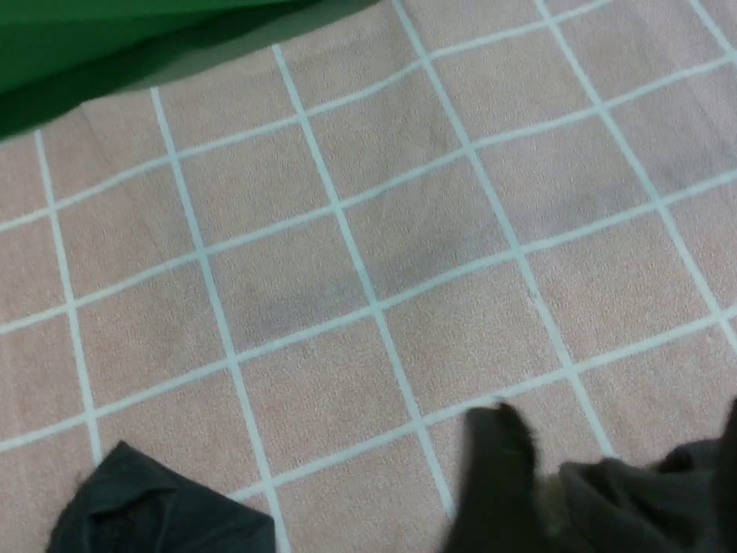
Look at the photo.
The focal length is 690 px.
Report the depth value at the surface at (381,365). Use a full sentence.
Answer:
Seen from the camera, the surface at (381,365) lies at a depth of 8.0 in.
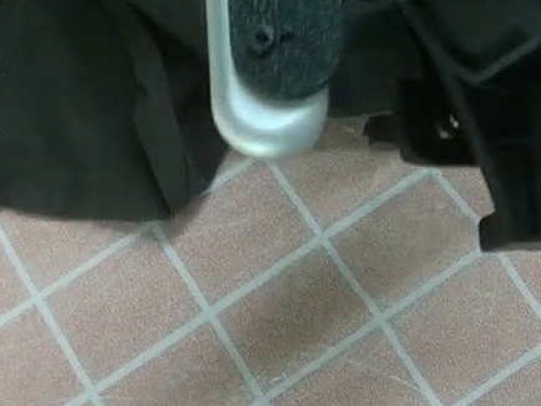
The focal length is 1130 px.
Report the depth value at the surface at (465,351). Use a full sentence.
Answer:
Seen from the camera, the surface at (465,351) lies at a depth of 15.4 in.
